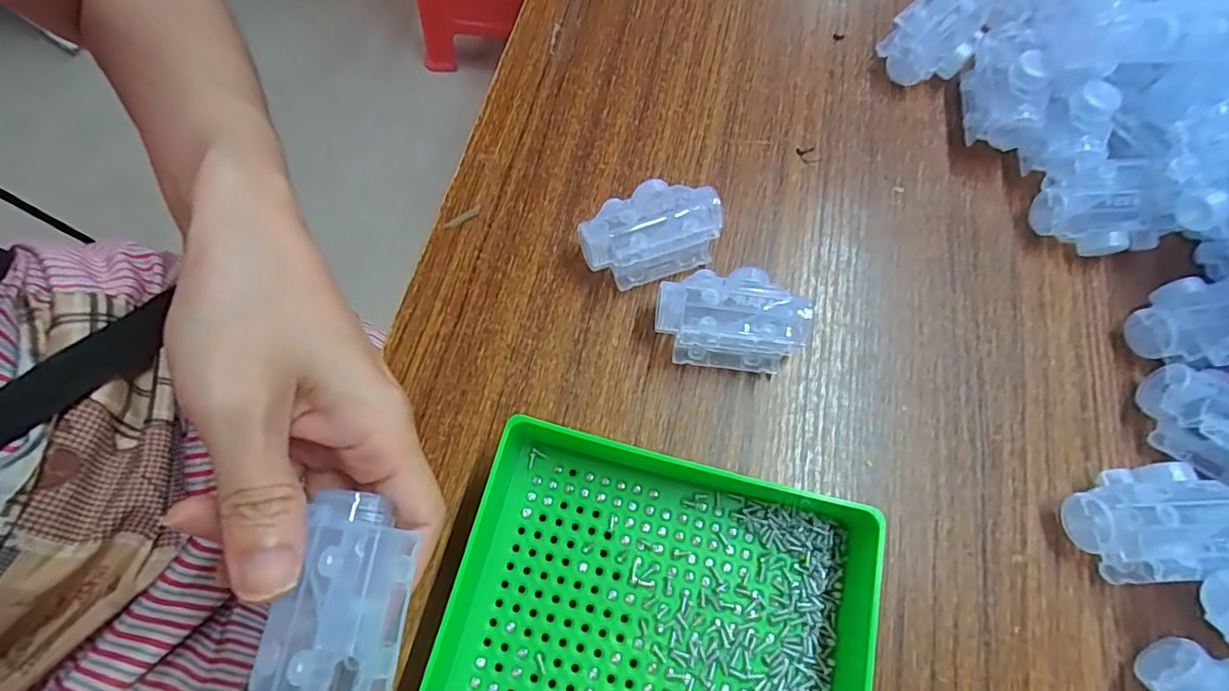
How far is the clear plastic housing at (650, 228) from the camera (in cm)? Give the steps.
Opposite edges: (580, 250), (722, 205)
Real span: about 7.4 cm
Span in the image = sqrt((722 - 580)^2 + (250 - 205)^2) = 149 px
Focal length: about 560 px
Distance = focal length * real span / span in the image = 560 * 7.4 / 149 = 27.8 cm
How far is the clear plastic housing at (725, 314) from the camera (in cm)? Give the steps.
Opposite edges: (655, 308), (812, 326)
Real span: about 7.5 cm
Span in the image = sqrt((812 - 655)^2 + (326 - 308)^2) = 158 px
Distance = focal length * real span / span in the image = 560 * 7.5 / 158 = 26.6 cm
